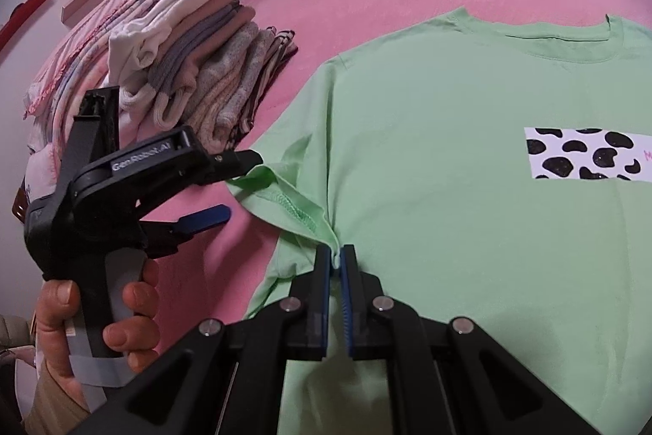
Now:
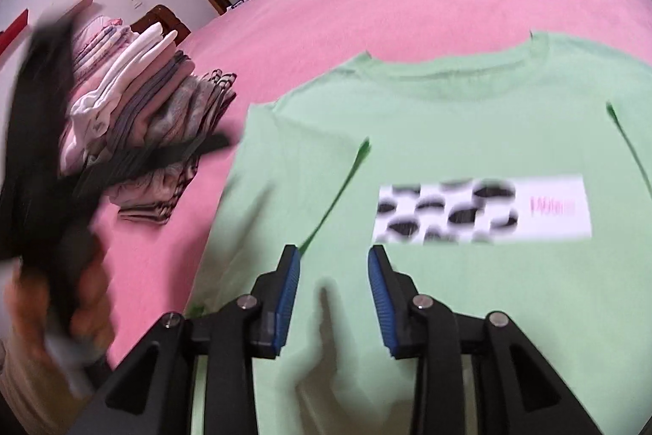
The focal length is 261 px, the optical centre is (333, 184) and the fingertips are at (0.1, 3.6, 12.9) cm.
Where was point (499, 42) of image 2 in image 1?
[583, 19]
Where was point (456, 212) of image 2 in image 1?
[597, 157]
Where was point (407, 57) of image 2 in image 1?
[504, 18]
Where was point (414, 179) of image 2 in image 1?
[551, 125]
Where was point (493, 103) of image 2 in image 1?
[594, 67]
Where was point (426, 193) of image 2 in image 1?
[568, 139]
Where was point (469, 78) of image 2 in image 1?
[569, 44]
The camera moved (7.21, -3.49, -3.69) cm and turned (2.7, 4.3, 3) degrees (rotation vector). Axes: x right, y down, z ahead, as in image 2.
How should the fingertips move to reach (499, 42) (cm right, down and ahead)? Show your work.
Same point in image 1: (583, 19)
Lens distortion: too large to triangulate
Depth by eye ≈ 18.5 cm
Right of the camera ≈ 16.0 cm
Down from the camera ≈ -13.6 cm
From the fingertips = (right, down, depth) − fingertips = (16.0, -13.6, 18.5) − (0.1, 3.6, 12.9) = (15.9, -17.2, 5.6) cm
Is that point where the fingertips would close? no
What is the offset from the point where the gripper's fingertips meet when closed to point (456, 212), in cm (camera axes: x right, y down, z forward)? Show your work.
Same point in image 1: (597, 157)
Lens distortion: too large to triangulate
Depth by eye ≈ 13.8 cm
Right of the camera ≈ 7.1 cm
Down from the camera ≈ 1.6 cm
From the fingertips = (right, down, depth) − fingertips = (7.1, 1.6, 13.8) − (0.1, 3.6, 12.9) = (7.0, -2.0, 0.9) cm
Is that point where the fingertips would close? no
